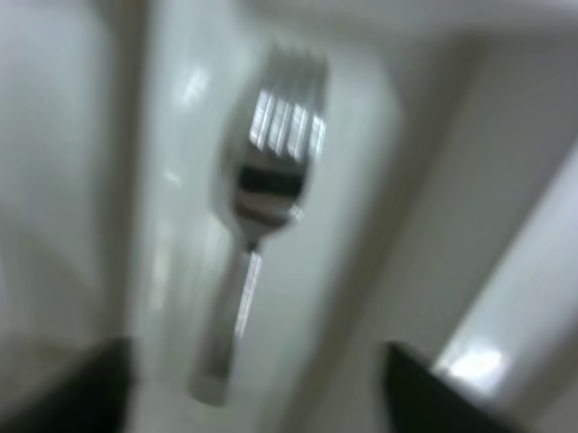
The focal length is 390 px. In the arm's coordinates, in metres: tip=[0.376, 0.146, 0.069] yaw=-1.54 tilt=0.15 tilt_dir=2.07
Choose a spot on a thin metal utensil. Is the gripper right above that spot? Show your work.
Thin metal utensil: at (278, 144)
Where the gripper would land: (277, 220)
Error right in the image ≈ -0.001 m
Error up in the image ≈ 0.030 m
Image right, in the arm's axes = (cos(yaw), sin(yaw)) = (cos(-1.54), sin(-1.54)) = (0.031, -1.000)
Image up, in the arm's axes = (-sin(yaw), cos(yaw)) = (1.000, 0.031)
Move = error right × image right + error up × image up = -0.001 × (0.031, -1.000) + 0.030 × (1.000, 0.031) = (0.030, 0.002) m
Target = tip + move = (0.376, 0.146) + (0.030, 0.002) = (0.406, 0.148) m
Distance to move = √(0.030² + 0.002²) = 0.030 m
Lined up (within 0.02 m)? 0.030 ≥ 0.02, so no
